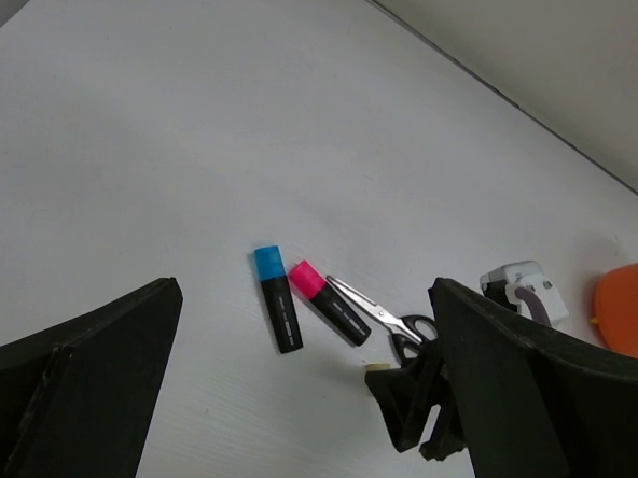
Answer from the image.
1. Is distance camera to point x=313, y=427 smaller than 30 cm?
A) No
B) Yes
A)
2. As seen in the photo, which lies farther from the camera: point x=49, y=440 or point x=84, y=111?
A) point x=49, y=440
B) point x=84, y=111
B)
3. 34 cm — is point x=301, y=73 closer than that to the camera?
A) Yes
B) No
B)
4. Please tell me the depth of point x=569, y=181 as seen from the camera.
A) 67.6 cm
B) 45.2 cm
A)
